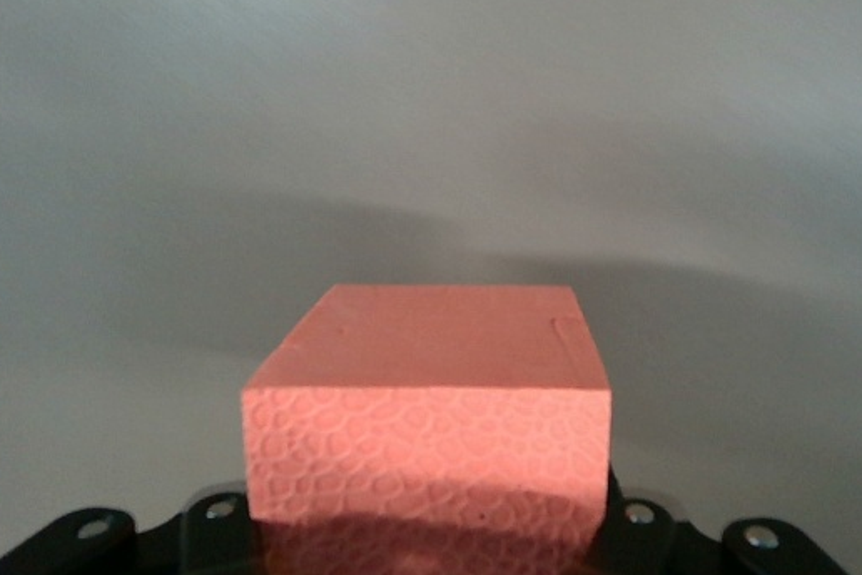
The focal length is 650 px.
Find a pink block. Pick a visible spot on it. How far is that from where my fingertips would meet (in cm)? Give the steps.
Where the fingertips would meet: at (447, 469), depth ≈ 16.4 cm
Pink block: at (428, 422), depth ≈ 10.5 cm
Forward = object depth − fingertip depth = 10.5 − 16.4 = -5.9 cm
Right of the fingertips ≈ 0.1 cm
Down from the fingertips ≈ -3.0 cm
Total distance = √(forward² + right² + down²) = √((-5.9)² + 0.1² + (-3.0)²) = 6.6 cm
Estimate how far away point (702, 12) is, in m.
0.21
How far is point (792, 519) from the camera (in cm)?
24.9
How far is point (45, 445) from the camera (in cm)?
26.8
